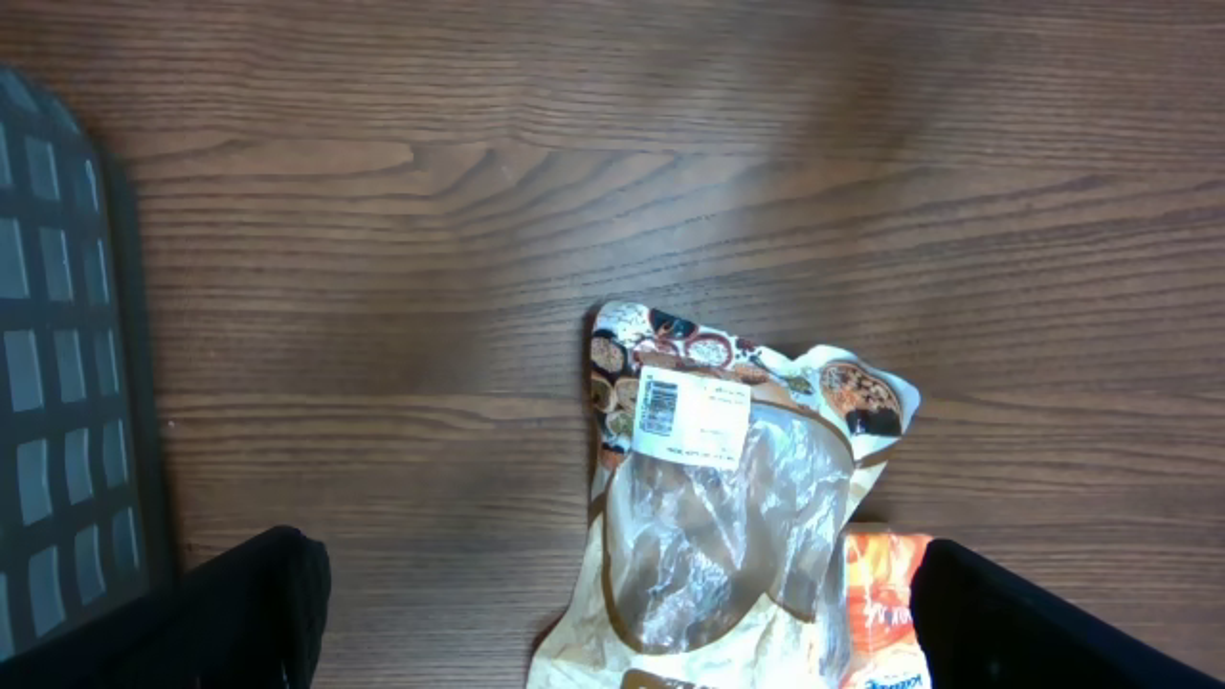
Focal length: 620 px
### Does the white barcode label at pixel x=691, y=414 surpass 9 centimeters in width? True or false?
False

